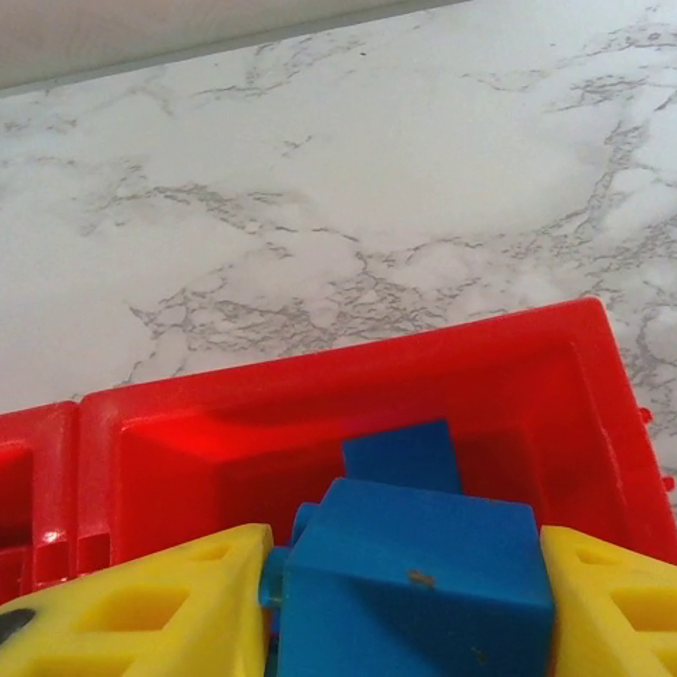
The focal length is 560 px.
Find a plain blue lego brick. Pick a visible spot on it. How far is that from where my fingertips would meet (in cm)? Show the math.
Where the fingertips would meet: at (402, 557), depth ~ 9.3 cm
Plain blue lego brick: at (413, 542), depth ~ 8.4 cm
Forward = object depth - fingertip depth = 8.4 - 9.3 = -0.9 cm
Right of the fingertips ~ 0.2 cm
Down from the fingertips ~ -0.6 cm
Straight-line distance = sqrt(forward**2 + right**2 + down**2) = sqrt((-0.9)**2 + 0.2**2 + (-0.6)**2) = 1.1 cm
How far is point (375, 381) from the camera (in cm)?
12.3
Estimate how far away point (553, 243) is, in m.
0.22
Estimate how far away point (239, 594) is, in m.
0.07
